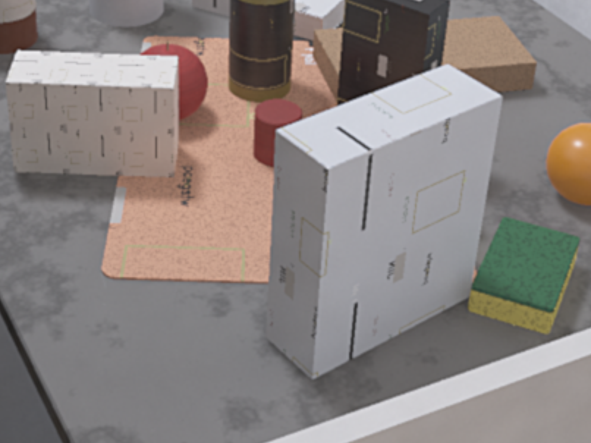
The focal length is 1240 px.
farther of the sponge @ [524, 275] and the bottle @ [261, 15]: the bottle
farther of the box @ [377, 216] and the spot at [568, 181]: the spot at [568, 181]
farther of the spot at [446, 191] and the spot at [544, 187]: the spot at [544, 187]
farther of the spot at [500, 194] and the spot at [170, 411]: the spot at [500, 194]
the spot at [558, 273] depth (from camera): 1061 millimeters
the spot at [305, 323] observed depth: 959 millimeters
